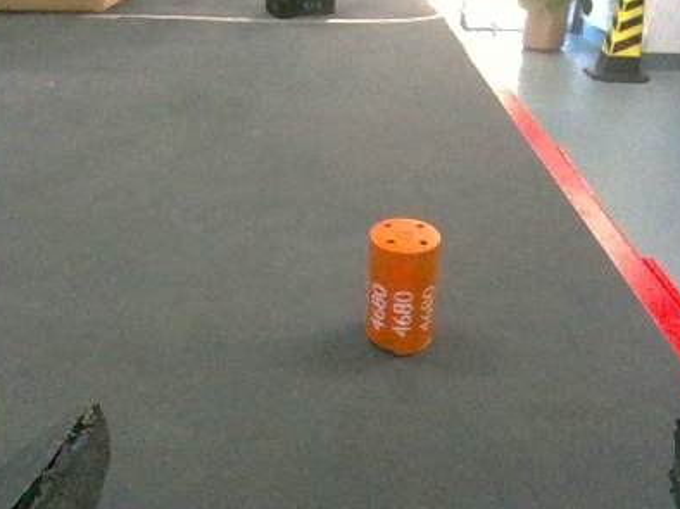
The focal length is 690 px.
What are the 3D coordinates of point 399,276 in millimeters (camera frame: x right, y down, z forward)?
(37, 15, 436)

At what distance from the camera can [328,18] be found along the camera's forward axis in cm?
152.5

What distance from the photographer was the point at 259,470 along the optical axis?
1.219ft

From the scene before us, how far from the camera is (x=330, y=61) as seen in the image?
1175mm

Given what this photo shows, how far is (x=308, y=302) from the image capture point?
1.701ft

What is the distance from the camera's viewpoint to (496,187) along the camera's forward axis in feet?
2.409

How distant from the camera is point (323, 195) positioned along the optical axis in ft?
2.310

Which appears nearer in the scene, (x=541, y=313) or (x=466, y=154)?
(x=541, y=313)

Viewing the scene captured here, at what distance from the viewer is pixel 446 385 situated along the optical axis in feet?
1.435

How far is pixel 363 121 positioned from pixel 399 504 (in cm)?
63.0

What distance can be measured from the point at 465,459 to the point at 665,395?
0.148 m

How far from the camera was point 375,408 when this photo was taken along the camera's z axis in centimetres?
41.6

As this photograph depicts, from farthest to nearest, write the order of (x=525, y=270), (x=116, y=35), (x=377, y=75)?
1. (x=116, y=35)
2. (x=377, y=75)
3. (x=525, y=270)

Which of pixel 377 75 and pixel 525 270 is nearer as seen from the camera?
pixel 525 270

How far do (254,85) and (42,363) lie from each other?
2.231 feet

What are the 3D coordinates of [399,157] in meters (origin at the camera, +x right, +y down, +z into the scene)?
(0.067, -0.109, 0.799)

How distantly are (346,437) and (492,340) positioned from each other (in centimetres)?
14.2

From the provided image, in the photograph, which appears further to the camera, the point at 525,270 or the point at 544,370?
the point at 525,270

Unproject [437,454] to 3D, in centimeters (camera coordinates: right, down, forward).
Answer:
(5.4, 11.2, 38.4)

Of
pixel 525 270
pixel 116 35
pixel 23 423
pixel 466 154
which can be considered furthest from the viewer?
pixel 116 35

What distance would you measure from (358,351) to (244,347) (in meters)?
0.077

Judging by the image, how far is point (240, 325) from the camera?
490 mm

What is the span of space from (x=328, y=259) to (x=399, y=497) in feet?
0.845
